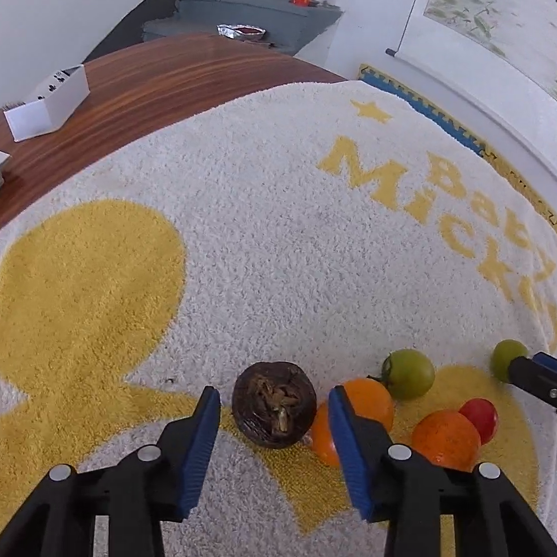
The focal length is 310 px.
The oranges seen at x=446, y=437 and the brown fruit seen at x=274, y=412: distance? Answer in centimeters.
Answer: About 8.2 centimetres, straight-line.
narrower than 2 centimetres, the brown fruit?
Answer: no
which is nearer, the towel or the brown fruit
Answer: The brown fruit is nearer the lens.
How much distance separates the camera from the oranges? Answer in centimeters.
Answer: It's roughly 12.0 centimetres from the lens.
